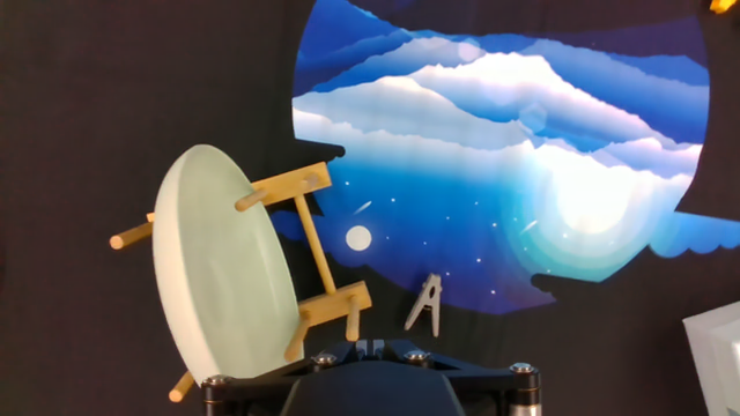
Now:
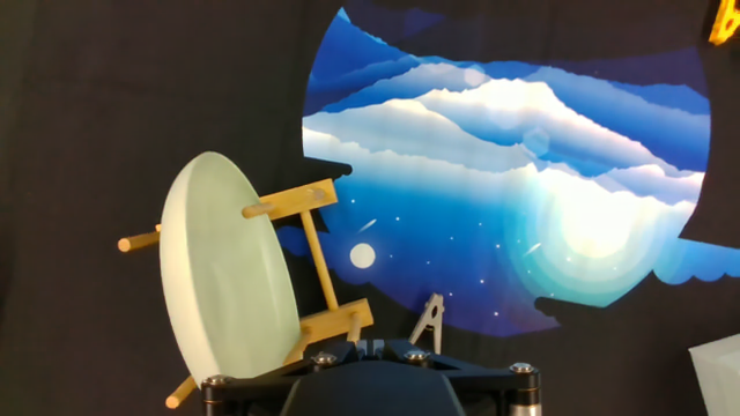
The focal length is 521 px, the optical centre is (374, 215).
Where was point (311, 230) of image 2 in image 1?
[306, 215]
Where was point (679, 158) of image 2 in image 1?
[677, 131]
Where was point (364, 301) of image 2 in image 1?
[362, 284]
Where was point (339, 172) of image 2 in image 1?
[332, 154]
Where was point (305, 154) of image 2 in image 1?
[297, 136]
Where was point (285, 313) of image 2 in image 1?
[283, 301]
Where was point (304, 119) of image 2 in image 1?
[294, 100]
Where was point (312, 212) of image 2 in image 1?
[306, 196]
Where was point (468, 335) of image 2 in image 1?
[466, 313]
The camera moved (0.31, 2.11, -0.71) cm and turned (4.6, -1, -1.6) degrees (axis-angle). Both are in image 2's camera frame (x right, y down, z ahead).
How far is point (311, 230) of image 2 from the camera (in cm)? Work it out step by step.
Same point in image 1: (306, 215)
Lens distortion: small
Corrected for the turn = (306, 215) rotated by (-4.6, 1, 1.6) degrees = (314, 255)
Shift in y = 255 - 230 = 25 px
Pixels from centre = 255 - 215 = 40 px
Depth = (focal length * move down - pixels from centre * move ahead) / shift = (521 * 2.11 - 40 * (-0.71)) / 25 = (1099.31 - (-28.4)) / 25 = 1127.71 / 25 = 45.1 cm
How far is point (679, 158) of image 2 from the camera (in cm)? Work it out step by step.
Same point in image 1: (677, 131)
Lens distortion: small
Corrected for the turn = (677, 131) rotated by (-4.6, 1, 1.6) degrees = (688, 181)
Shift in y = 181 - 158 = 23 px
Pixels from centre = 181 - 215 = -34 px
Depth = (focal length * move down - pixels from centre * move ahead) / shift = (521 * 2.11 - (-34) * (-0.71)) / 23 = (1099.31 - 24.14) / 23 = 1075.17 / 23 = 46.7 cm
